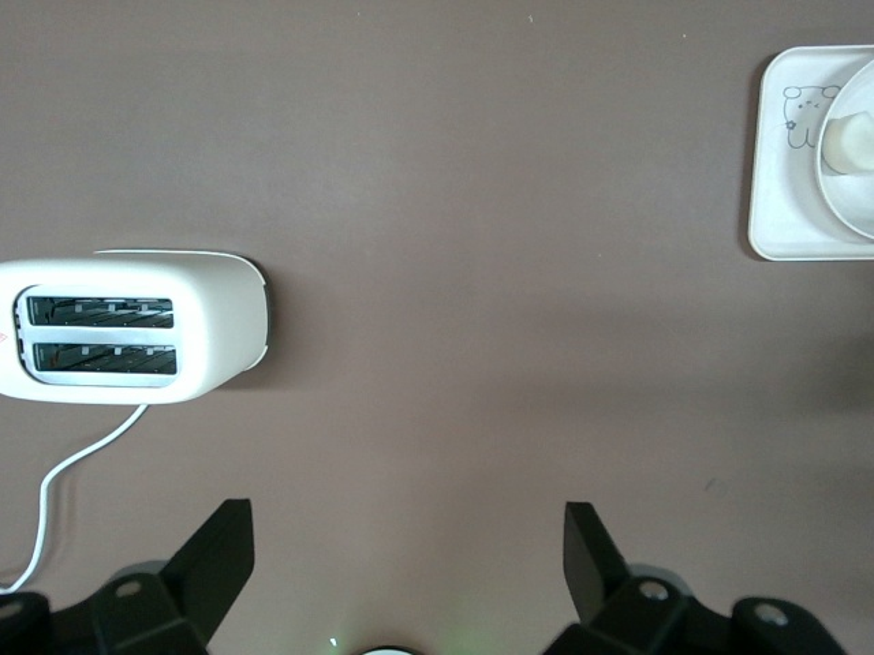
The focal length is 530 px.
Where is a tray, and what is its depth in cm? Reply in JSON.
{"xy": [779, 179], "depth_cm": 57.9}
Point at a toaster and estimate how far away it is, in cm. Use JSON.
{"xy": [138, 328], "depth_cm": 46.6}
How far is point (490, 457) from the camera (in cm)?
63.8
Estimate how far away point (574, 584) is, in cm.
13.9
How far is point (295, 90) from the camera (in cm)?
56.8
